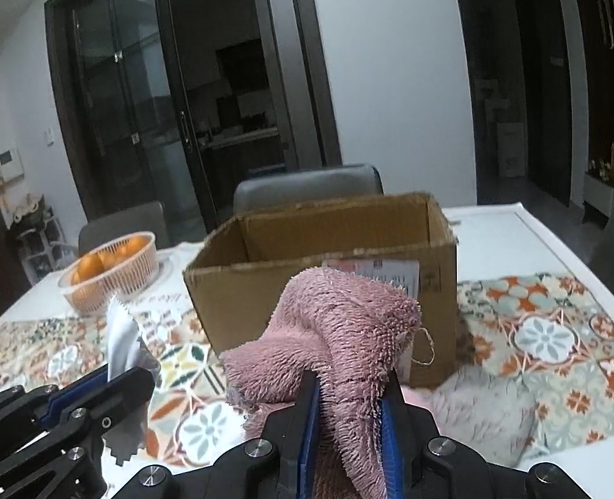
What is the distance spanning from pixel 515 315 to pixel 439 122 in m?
1.201

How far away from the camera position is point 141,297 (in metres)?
0.642

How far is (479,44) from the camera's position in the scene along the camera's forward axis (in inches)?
116.81

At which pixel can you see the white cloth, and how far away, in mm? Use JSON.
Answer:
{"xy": [123, 339], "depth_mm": 156}

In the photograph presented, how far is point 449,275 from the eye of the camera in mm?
252

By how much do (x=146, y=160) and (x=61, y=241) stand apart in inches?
32.08

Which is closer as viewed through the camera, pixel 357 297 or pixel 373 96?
pixel 357 297

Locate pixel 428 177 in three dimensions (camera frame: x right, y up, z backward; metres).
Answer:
(0.519, 0.321, -1.462)

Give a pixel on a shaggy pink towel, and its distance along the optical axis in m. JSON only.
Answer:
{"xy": [342, 332], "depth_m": 0.109}

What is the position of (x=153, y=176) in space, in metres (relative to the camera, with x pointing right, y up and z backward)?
(-0.857, 0.415, -1.829)

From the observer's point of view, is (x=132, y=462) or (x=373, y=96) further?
(x=373, y=96)

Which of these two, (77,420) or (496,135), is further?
(496,135)

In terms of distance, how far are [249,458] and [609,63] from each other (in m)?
2.812

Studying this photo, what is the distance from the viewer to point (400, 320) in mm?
107

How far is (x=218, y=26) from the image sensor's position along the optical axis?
309.6 centimetres

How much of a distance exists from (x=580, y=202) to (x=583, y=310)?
2.435 meters

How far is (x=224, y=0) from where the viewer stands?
2.949 m

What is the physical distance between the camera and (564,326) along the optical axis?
32.6 centimetres

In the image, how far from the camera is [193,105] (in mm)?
3615
